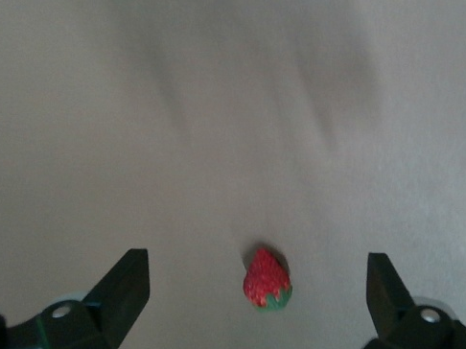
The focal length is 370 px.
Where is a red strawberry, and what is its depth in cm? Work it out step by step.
Pixel: (267, 287)
Edges: (257, 307), (278, 263)
Size in pixels = sqrt((278 - 257)**2 + (307 - 263)**2) = 49 px
Physical size ~ 3.2 cm
Distance = focal length * physical size / size in pixels = 370 * 3.2 / 49 = 24.2 cm
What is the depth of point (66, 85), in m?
0.257
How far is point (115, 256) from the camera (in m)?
0.282
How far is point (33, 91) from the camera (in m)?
0.263
